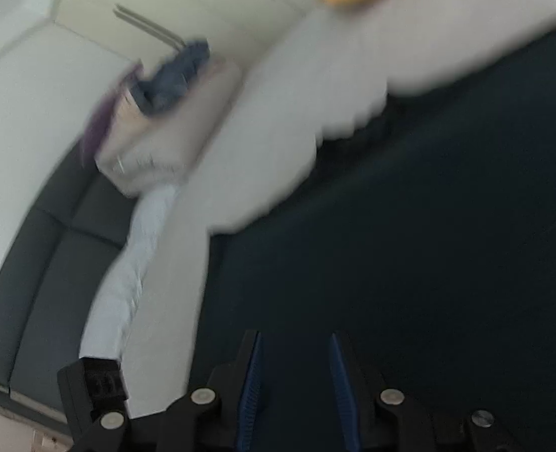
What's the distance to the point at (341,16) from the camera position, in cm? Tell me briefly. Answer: The point at (341,16) has a depth from the camera of 66.6 cm.
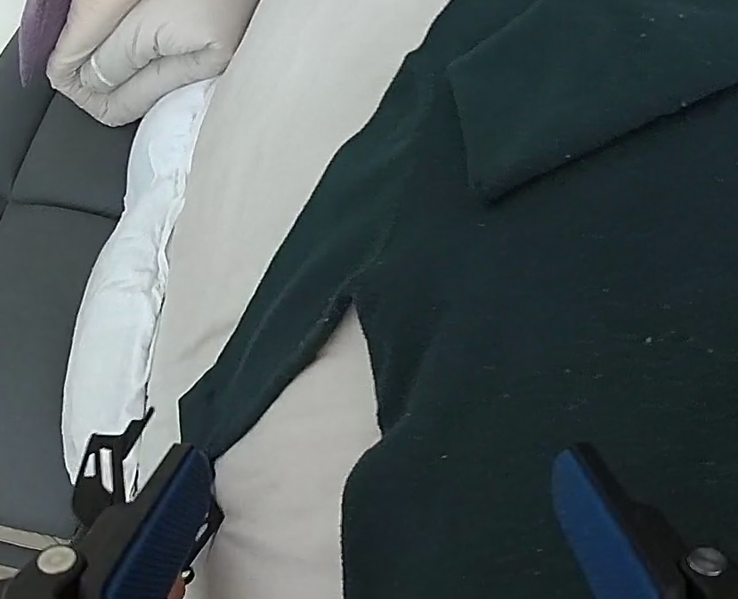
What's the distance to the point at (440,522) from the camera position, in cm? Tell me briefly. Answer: The point at (440,522) has a depth from the camera of 23.0 cm.
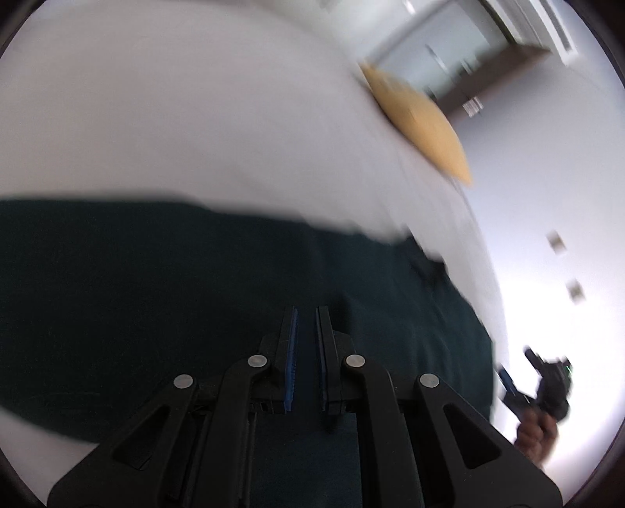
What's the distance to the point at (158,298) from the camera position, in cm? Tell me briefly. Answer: The point at (158,298) has a depth from the camera of 14.5 cm.
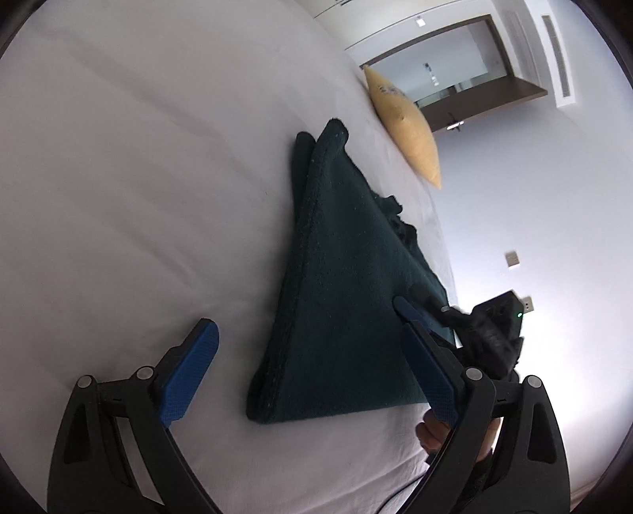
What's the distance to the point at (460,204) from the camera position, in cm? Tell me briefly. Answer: The point at (460,204) has a depth from the camera of 180.7 cm.
